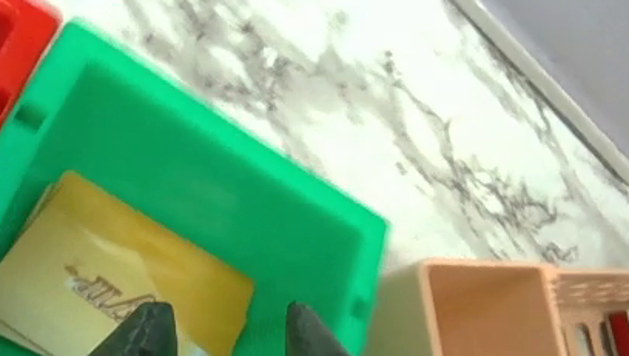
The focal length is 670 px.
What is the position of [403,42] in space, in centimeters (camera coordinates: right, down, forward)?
(5.0, -7.7, 39.8)

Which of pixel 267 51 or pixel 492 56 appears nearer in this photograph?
pixel 267 51

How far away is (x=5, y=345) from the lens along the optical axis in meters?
0.209

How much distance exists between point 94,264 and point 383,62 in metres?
0.214

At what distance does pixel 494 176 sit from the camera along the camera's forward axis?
1.323 feet

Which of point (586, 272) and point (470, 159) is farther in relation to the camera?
point (470, 159)

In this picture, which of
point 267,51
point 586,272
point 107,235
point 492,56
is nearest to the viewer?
point 107,235

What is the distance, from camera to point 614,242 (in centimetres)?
45.4

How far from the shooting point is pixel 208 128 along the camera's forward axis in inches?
7.74

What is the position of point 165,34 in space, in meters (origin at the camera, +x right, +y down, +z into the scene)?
(-0.067, -0.064, 0.301)

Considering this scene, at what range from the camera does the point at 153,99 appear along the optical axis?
0.622 feet

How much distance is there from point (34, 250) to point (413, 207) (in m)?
0.201

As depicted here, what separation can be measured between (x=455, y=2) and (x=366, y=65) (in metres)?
0.106

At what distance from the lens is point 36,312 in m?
0.210

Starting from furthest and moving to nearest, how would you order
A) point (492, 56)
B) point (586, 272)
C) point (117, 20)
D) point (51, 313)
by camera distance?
point (492, 56), point (117, 20), point (586, 272), point (51, 313)

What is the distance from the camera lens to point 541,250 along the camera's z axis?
0.406 metres

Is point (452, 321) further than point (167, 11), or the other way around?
point (167, 11)

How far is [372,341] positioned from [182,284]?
0.072 m

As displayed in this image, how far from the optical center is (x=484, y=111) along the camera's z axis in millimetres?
421

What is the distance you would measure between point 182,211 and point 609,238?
0.325 m

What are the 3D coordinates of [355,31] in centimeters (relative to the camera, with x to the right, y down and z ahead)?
(2.1, -7.9, 37.7)

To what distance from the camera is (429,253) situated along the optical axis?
0.349 meters

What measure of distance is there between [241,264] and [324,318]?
5.4 centimetres
